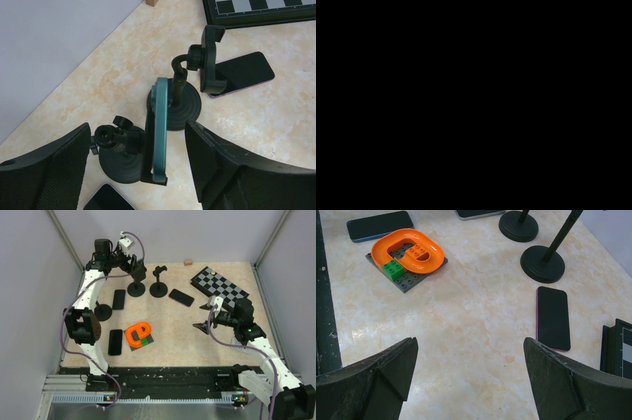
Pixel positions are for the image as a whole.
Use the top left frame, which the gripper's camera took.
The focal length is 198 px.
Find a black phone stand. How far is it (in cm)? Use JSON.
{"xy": [119, 160], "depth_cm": 37.4}
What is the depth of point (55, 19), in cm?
34.2
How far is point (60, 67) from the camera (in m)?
0.425
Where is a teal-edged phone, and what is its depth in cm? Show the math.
Position in the image: (159, 128)
Edge pixels: (159, 77), (159, 182)
Span in pixels = 182 - 77 = 105 px
Actual span ≈ 6.8 cm
Depth = focal length * actual span / span in pixels = 198 * 6.8 / 105 = 12.8 cm
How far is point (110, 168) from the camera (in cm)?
37.3
